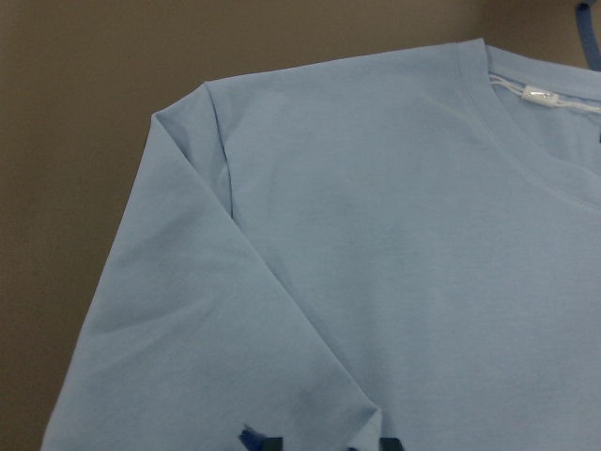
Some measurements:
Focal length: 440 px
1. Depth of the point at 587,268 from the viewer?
That's 8.9 inches.
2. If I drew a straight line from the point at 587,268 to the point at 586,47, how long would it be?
6.0 inches
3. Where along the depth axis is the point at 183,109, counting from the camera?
The depth is 9.9 inches.
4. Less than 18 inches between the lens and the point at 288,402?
Yes.
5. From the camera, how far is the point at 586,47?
It's roughly 11.0 inches from the lens.
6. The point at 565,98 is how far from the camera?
Roughly 10.3 inches.
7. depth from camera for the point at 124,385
7.8 inches.
